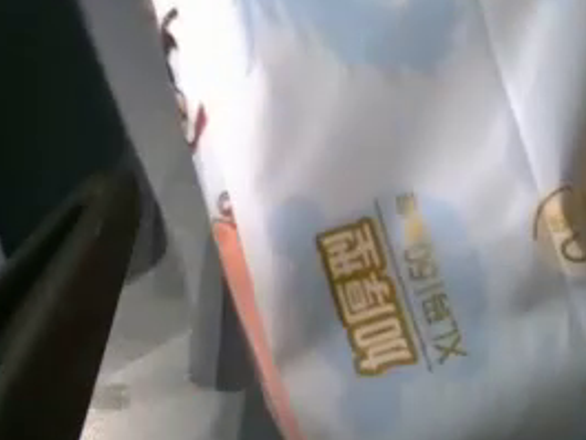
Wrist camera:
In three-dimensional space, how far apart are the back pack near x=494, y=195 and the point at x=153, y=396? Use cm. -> Looks like 12.8 cm.
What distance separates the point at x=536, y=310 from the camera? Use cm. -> About 8.3 cm.
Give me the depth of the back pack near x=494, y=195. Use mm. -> I'd estimate 82 mm.
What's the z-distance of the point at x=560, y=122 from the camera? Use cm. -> Approximately 8.1 cm.
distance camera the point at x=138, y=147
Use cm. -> Approximately 18.5 cm.
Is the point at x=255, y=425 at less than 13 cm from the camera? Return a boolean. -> False
